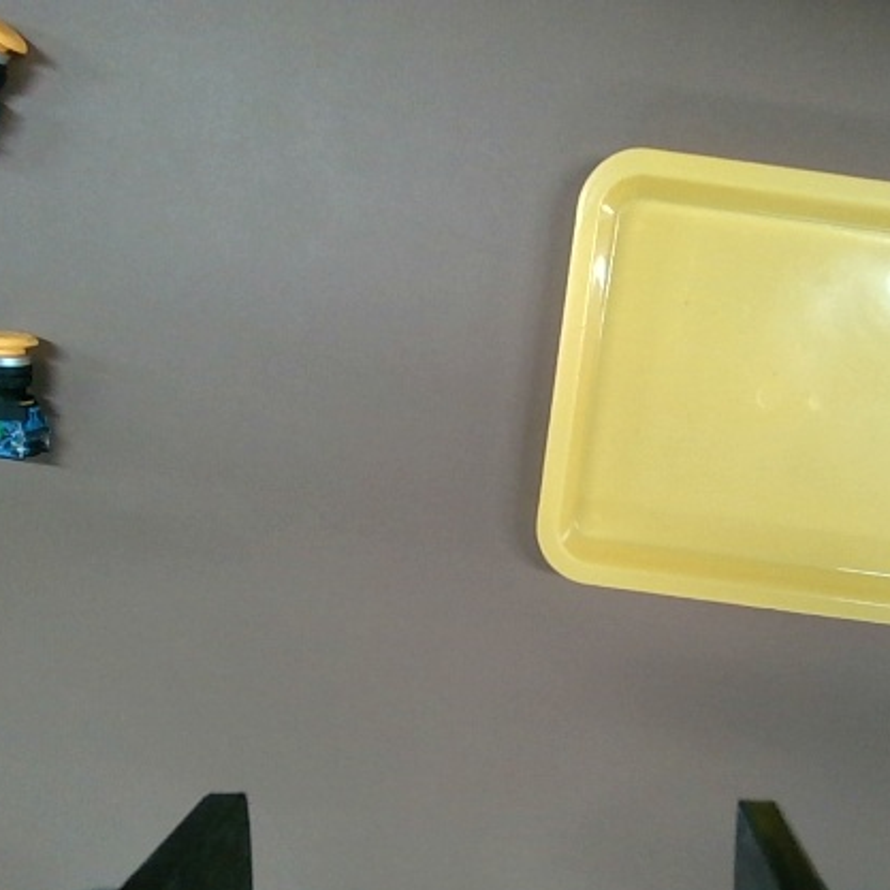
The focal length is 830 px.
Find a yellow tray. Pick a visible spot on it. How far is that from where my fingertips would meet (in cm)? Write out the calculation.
Where the fingertips would meet: at (501, 816), depth ≈ 16.4 cm
Yellow tray: at (833, 383), depth ≈ 52.8 cm
Forward = object depth - fingertip depth = 52.8 - 16.4 = 36.4 cm
Right of the fingertips ≈ 18.8 cm
Down from the fingertips ≈ -14.5 cm
Total distance = √(forward² + right² + down²) = √(36.4² + 18.8² + (-14.5)²) = 43.5 cm
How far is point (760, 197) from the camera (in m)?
0.492
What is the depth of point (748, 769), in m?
0.589
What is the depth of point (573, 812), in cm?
60.1
